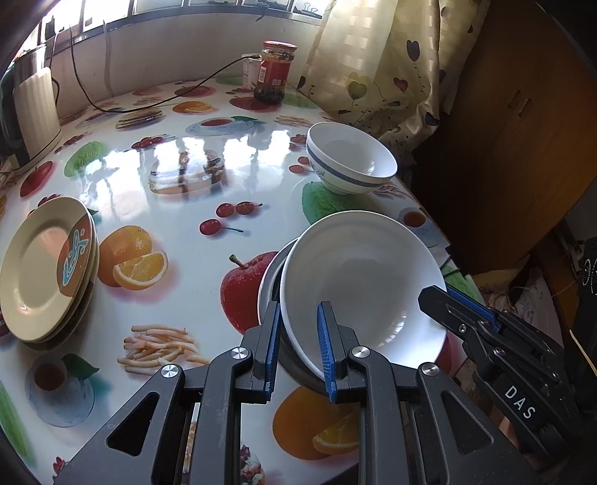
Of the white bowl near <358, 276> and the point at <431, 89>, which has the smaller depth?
the white bowl near <358, 276>
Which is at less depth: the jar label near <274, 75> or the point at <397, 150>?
the jar label near <274, 75>
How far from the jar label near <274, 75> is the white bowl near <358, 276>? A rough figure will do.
413 millimeters
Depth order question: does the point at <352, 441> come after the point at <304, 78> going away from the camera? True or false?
false
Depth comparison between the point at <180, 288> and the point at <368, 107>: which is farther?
the point at <368, 107>
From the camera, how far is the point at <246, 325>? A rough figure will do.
168 millimeters
